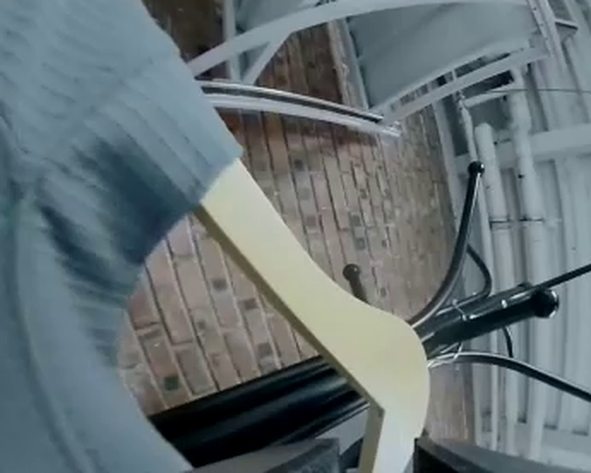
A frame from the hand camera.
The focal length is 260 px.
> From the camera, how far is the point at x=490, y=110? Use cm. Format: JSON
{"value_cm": 115.9}
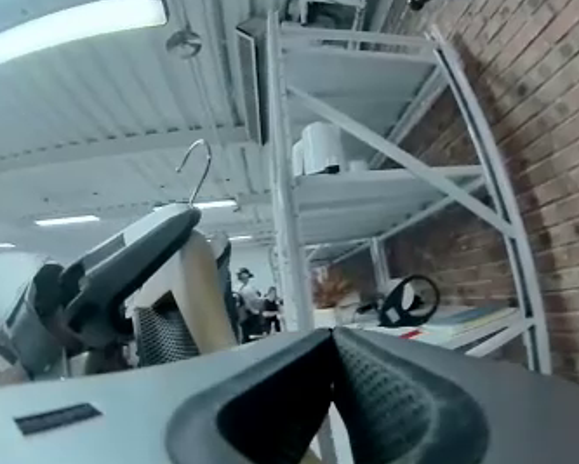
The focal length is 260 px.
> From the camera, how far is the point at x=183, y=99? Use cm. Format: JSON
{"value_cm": 217.3}
